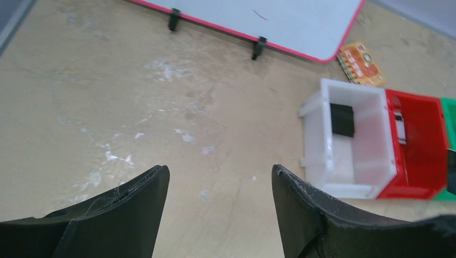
camera to the white bin near <349, 163> distance pls
(Unit: meters)
0.423 m.

Horizontal alignment with the white bin near <349, 163> requires moving which way, left or right?
Right.

